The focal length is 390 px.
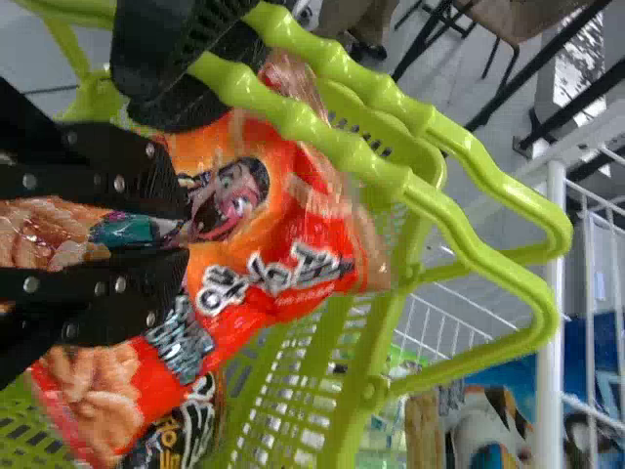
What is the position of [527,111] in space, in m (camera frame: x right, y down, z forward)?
(1.148, -0.658, 2.080)

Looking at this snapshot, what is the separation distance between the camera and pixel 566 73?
94.29 inches

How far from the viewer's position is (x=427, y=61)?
202.9cm

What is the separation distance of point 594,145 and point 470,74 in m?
2.091

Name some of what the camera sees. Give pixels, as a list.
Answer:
- orange-red snack bag (265, 205)

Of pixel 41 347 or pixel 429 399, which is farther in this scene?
pixel 429 399

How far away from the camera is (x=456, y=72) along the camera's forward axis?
6.778 feet

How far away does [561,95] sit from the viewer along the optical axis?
225.7 cm

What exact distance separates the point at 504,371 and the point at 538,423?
0.699 ft

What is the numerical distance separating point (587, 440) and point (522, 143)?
1901mm

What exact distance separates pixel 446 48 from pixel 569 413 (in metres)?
2.223

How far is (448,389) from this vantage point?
417mm

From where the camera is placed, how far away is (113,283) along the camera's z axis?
0.126 meters

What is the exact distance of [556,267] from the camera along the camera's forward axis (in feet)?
0.790

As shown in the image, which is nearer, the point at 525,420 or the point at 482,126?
the point at 525,420

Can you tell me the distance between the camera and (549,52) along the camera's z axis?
1.041 metres

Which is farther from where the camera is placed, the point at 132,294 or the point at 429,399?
the point at 429,399

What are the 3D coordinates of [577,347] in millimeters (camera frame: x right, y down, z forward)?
(227, 101, 332)
